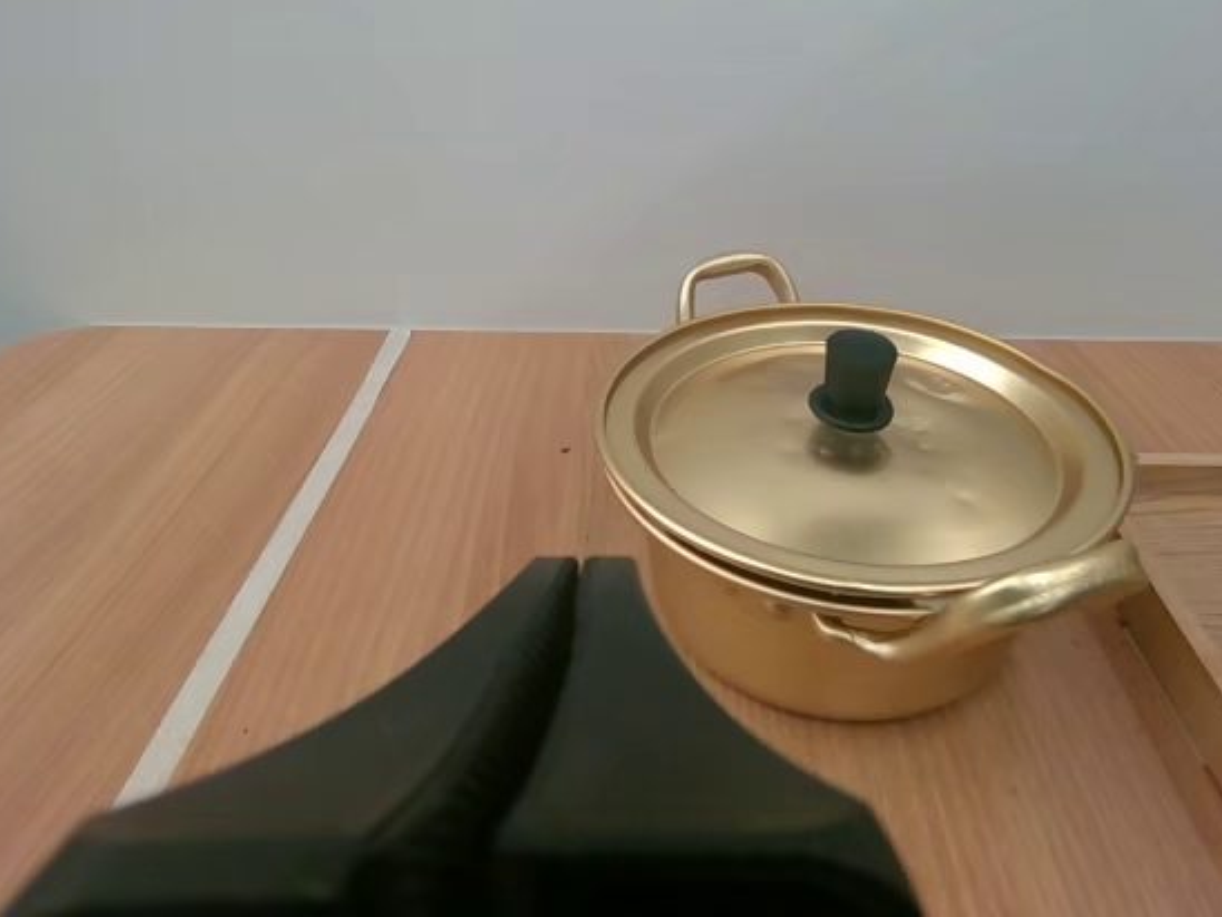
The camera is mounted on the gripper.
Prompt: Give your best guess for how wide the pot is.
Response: around 6.2 inches

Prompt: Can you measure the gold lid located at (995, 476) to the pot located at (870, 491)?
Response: around 1.7 inches

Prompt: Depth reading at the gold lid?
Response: around 10.4 inches

